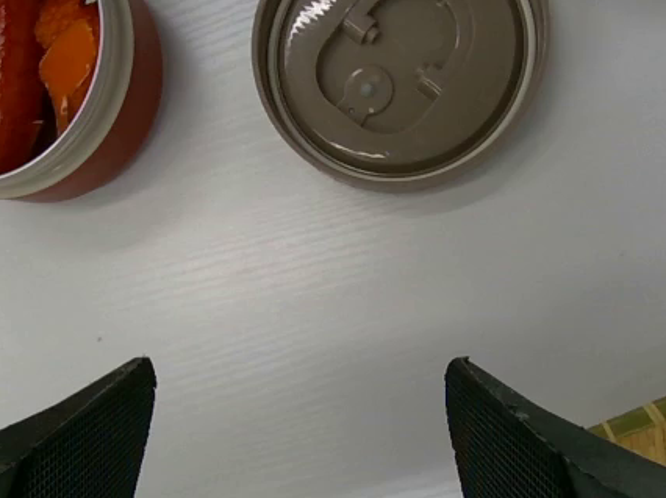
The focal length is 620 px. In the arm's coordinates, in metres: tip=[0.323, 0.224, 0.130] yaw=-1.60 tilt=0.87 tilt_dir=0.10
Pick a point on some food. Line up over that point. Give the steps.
Food: at (7, 122)
Going straight down, the gripper lands at: (340, 337)
Error right in the picture ≈ -0.137 m
Error up in the picture ≈ 0.090 m
Picture right, in the arm's axes = (cos(yaw), sin(yaw)) = (cos(-1.60), sin(-1.60)) = (-0.029, -1.000)
Picture up, in the arm's axes = (-sin(yaw), cos(yaw)) = (1.000, -0.029)
Move = error right · picture right + error up · picture up = -0.137 · (-0.029, -1.000) + 0.090 · (1.000, -0.029) = (0.094, 0.134) m
Target = tip + move = (0.323, 0.224) + (0.094, 0.134) = (0.417, 0.358) m
Distance to move = √(0.094² + 0.134²) = 0.164 m
Lined up already (within 0.02 m)? 0.164 ≥ 0.02, so no
